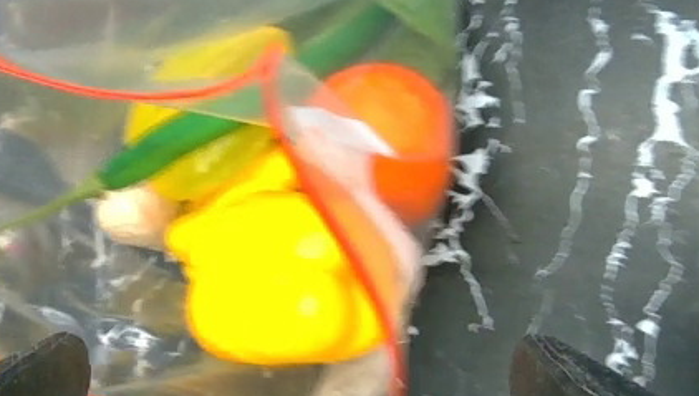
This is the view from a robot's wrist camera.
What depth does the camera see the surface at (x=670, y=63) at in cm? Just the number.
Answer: 35.7
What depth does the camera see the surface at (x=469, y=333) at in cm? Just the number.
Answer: 38.7
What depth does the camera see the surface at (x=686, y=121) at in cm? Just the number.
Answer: 35.2
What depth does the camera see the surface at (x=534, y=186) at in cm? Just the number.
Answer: 37.9
